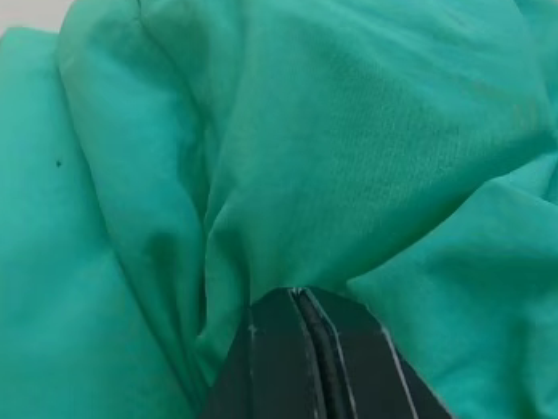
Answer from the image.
range to the shorts @ (358, 146) = 10.1 cm
distance from camera to the spot at (515, 223) = 9.7 cm
the spot at (133, 260) depth from viewpoint = 9.9 cm
depth of the spot at (345, 379) = 6.8 cm
the spot at (440, 85) distance from lens = 10.7 cm
the shorts @ (358, 146) / the spot at (440, 85) distance = 1.8 cm
